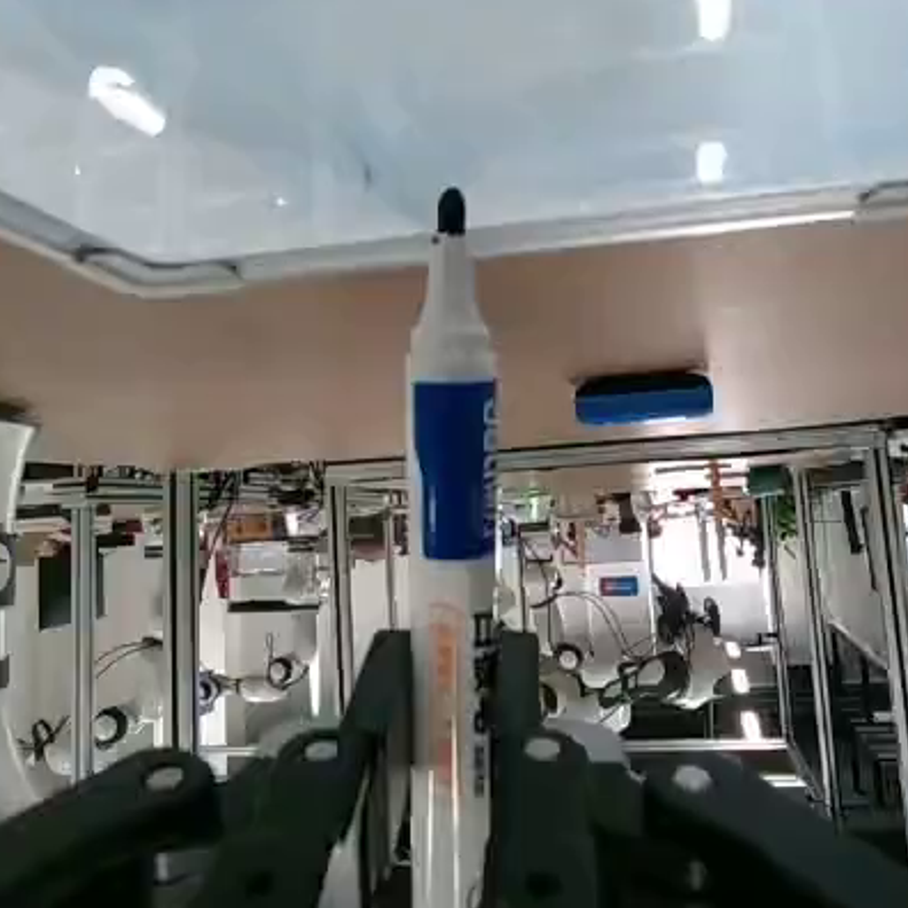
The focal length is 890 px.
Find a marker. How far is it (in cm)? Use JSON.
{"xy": [452, 365], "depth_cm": 13.6}
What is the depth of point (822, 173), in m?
0.26
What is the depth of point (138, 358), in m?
0.50
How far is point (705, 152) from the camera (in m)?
0.24
